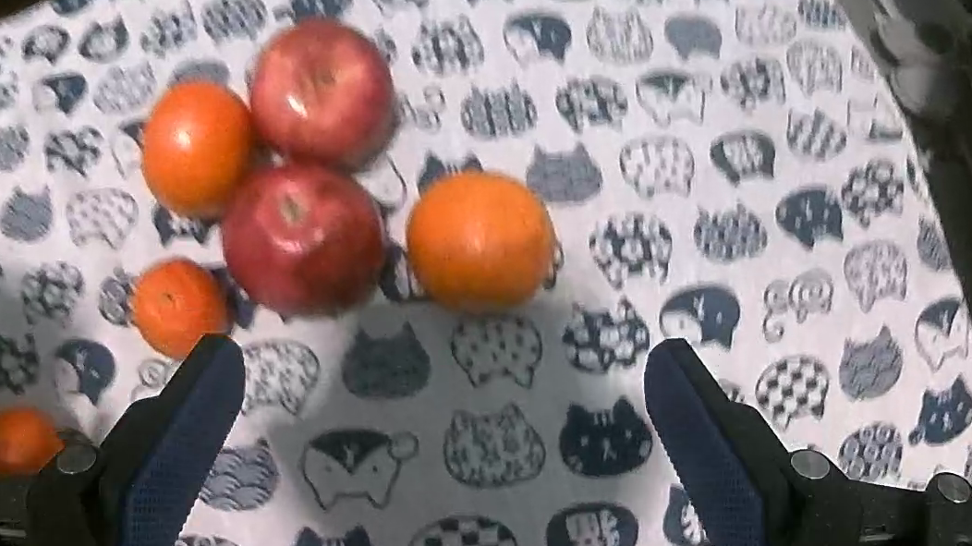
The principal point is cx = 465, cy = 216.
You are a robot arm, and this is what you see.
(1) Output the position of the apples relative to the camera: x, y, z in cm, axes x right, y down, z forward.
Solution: (-5.5, 1.8, 21.8)
